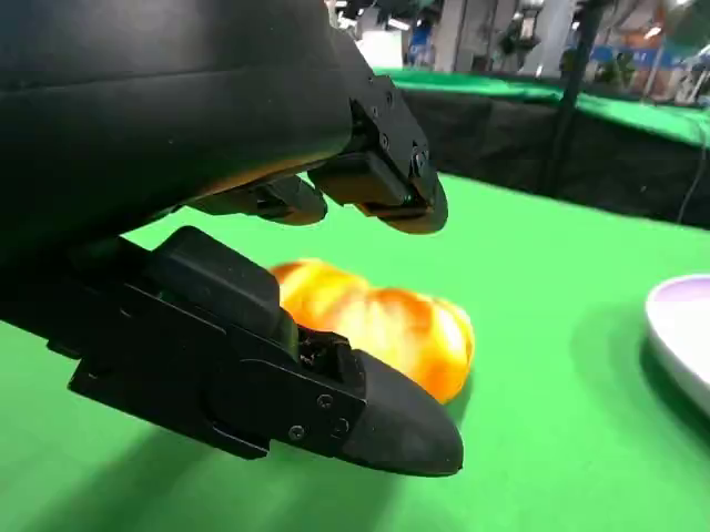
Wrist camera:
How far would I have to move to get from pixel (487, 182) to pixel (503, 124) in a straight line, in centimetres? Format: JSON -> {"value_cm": 11.9}
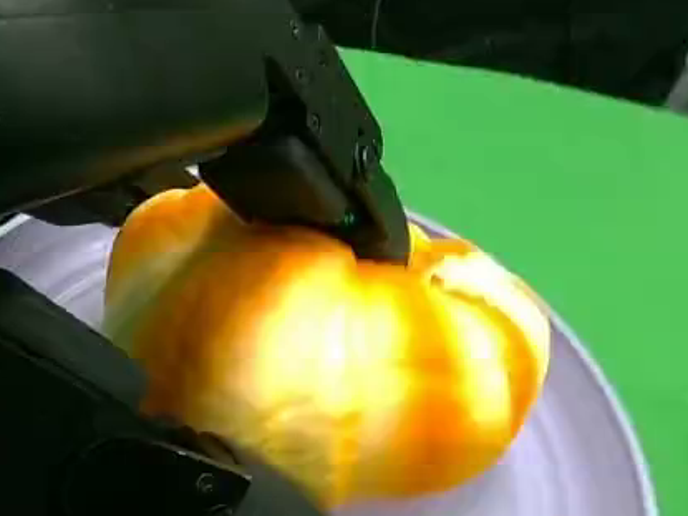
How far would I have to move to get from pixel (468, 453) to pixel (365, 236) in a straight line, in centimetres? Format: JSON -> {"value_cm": 4.8}
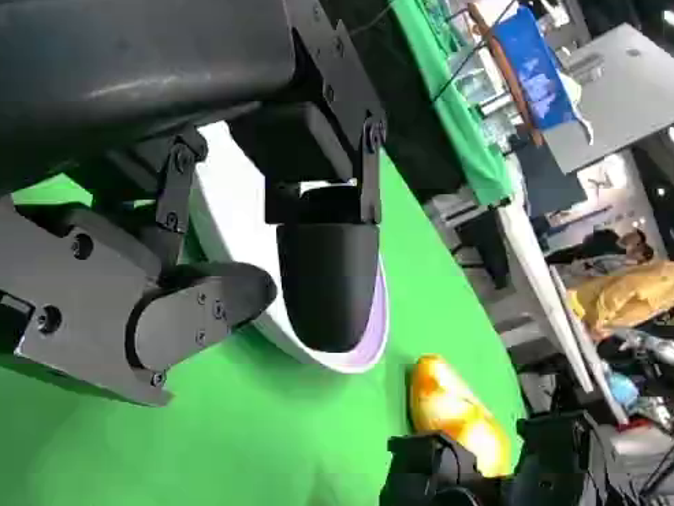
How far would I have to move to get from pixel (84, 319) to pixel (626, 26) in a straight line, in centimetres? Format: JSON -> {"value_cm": 183.0}
